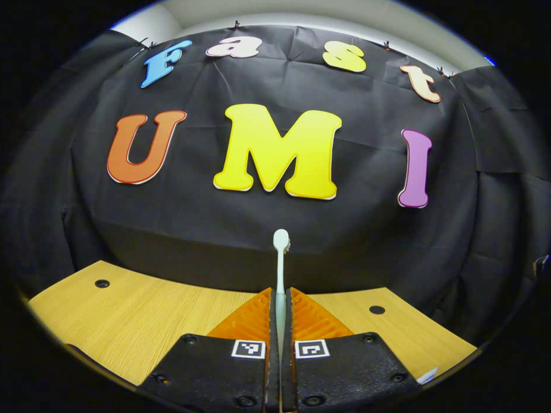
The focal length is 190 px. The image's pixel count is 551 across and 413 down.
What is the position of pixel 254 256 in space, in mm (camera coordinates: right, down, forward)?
(-62, 163, 523)

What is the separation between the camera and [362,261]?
1.782ft

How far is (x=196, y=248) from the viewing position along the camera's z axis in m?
0.51

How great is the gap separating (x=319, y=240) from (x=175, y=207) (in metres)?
0.43

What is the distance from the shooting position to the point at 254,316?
95 millimetres

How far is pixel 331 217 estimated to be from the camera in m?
0.53

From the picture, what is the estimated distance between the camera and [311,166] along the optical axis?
20.17 inches

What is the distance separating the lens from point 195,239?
50.0 cm

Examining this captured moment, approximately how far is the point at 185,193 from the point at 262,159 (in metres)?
0.24

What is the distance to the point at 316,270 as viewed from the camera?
0.54 meters

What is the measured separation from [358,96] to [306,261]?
65.8cm

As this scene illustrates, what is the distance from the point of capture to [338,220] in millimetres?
527

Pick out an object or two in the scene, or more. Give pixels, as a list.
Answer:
- toothbrush (280, 261)

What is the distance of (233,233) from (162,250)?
0.24 meters

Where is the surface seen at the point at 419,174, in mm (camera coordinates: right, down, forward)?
(492, -133, 505)
